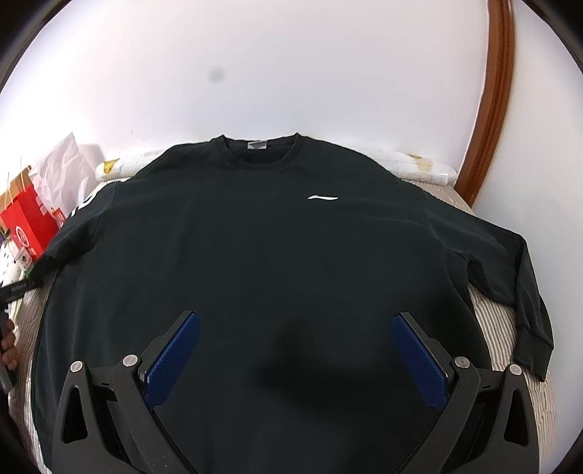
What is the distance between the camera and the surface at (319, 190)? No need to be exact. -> That's 35 cm.
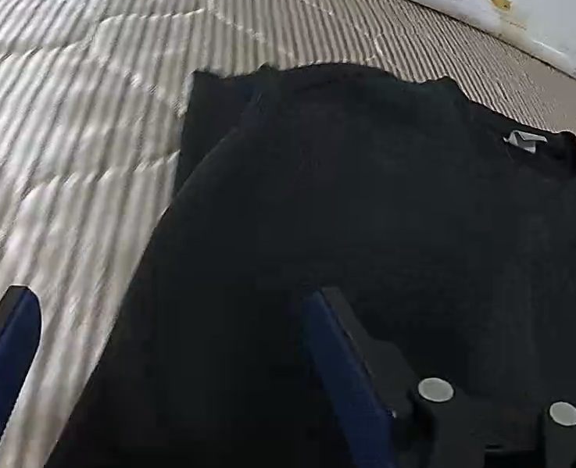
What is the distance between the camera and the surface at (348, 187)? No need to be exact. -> That's 25 cm.
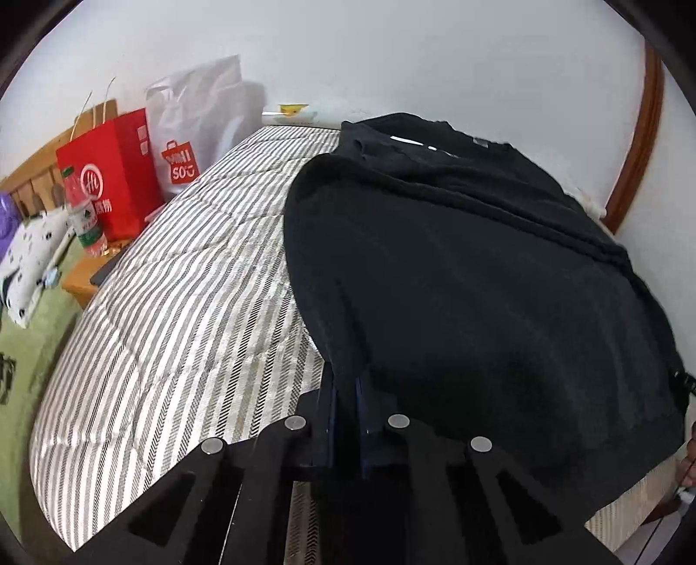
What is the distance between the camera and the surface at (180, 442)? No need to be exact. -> That's 9 cm.
